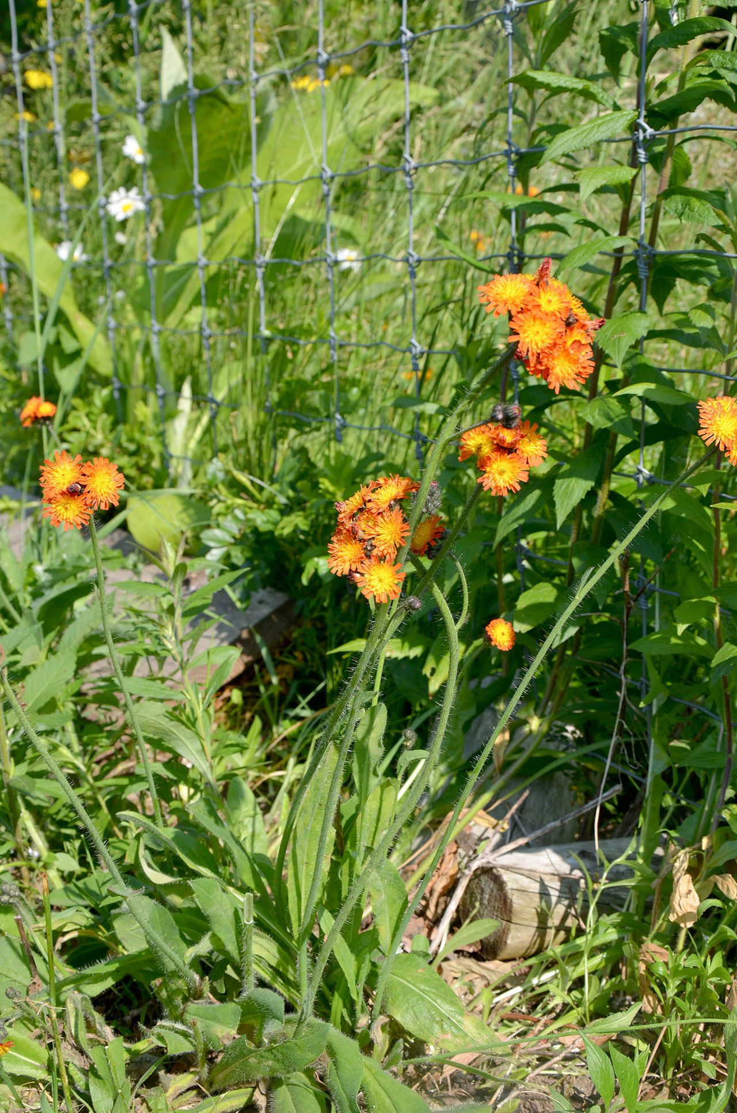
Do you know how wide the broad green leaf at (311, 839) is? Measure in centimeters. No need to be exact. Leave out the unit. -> 2
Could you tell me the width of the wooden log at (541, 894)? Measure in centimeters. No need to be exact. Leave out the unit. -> 6
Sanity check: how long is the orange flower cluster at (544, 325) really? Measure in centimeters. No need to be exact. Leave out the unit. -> 5
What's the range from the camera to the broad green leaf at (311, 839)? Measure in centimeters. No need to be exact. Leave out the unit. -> 70
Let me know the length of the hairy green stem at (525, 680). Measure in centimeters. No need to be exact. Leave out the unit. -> 29
